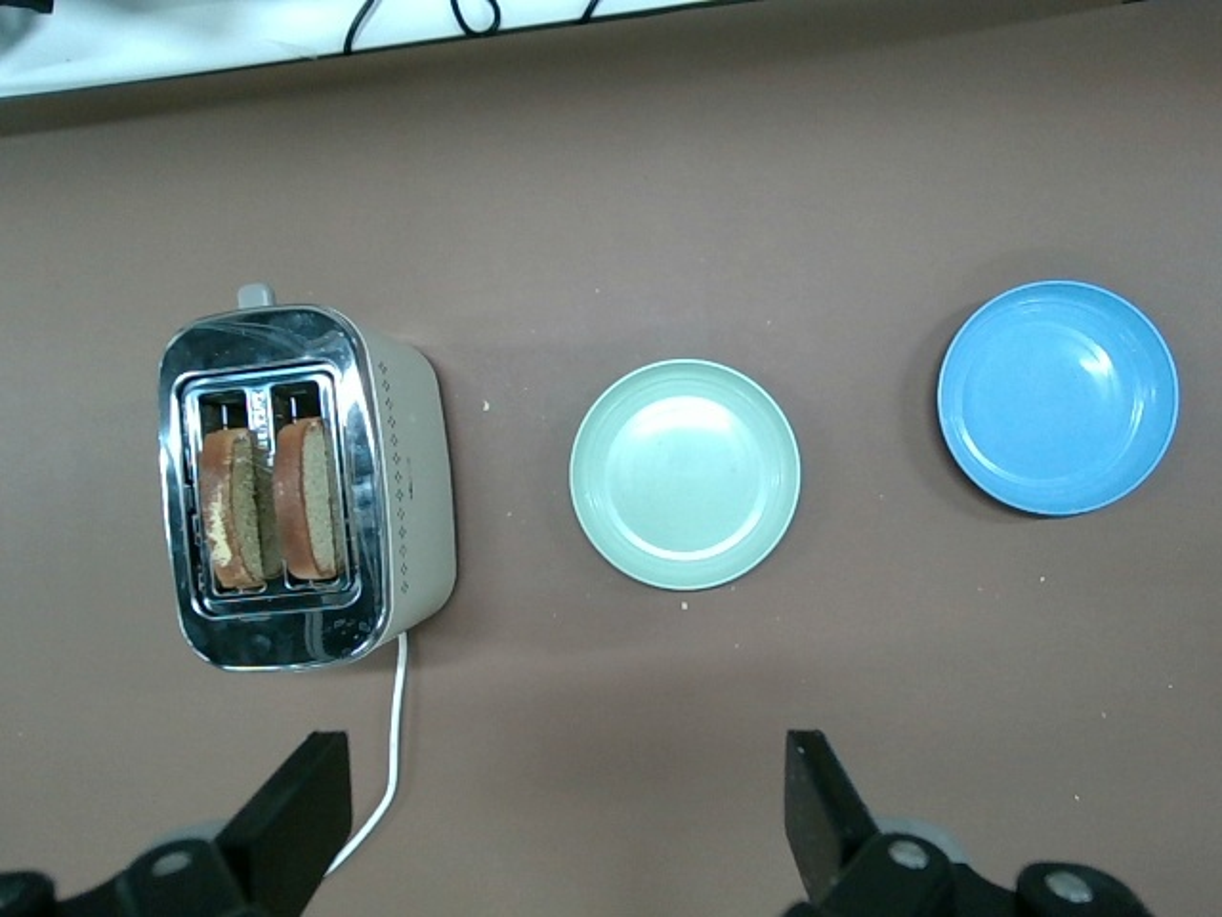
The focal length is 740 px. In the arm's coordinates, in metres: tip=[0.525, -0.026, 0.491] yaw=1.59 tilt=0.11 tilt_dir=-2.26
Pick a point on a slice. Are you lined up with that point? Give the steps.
Slice: at (302, 482)
Where the gripper would land: (653, 526)
Gap right in the image: about -0.210 m
Gap up in the image: about 0.052 m
Image right, in the arm's axes = (cos(yaw), sin(yaw)) = (cos(1.59), sin(1.59)) = (-0.019, 1.000)
Image up, in the arm's axes = (-sin(yaw), cos(yaw)) = (-1.000, -0.019)
Move = gap right * image right + gap up * image up = -0.210 * (-0.019, 1.000) + 0.052 * (-1.000, -0.019) = (-0.048, -0.211) m
New position = tip + move = (0.525, -0.026) + (-0.048, -0.211) = (0.477, -0.237) m
Distance to move = sqrt((-0.048)^2 + (-0.211)^2) = 0.216 m
Lined up (within 0.02 m)? 0.216 >= 0.02, so no
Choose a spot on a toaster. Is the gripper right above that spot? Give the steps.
Toaster: at (260, 367)
Where the gripper would land: (653, 526)
Gap right in the image: about -0.256 m
Gap up in the image: about 0.129 m
Image right, in the arm's axes = (cos(yaw), sin(yaw)) = (cos(1.59), sin(1.59)) = (-0.019, 1.000)
Image up, in the arm's axes = (-sin(yaw), cos(yaw)) = (-1.000, -0.019)
Move = gap right * image right + gap up * image up = -0.256 * (-0.019, 1.000) + 0.129 * (-1.000, -0.019) = (-0.124, -0.258) m
New position = tip + move = (0.525, -0.026) + (-0.124, -0.258) = (0.401, -0.284) m
Distance to move = sqrt((-0.124)^2 + (-0.258)^2) = 0.286 m
Lined up (within 0.02 m)? 0.286 >= 0.02, so no
